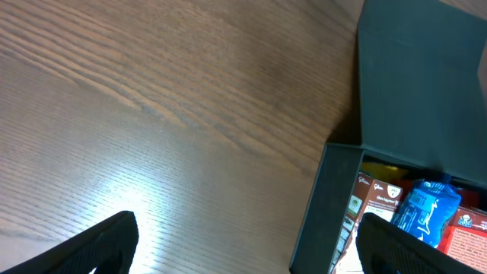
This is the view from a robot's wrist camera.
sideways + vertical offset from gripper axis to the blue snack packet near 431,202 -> right: 20.1 centimetres; down: 10.6 centimetres
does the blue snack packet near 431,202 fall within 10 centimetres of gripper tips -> no
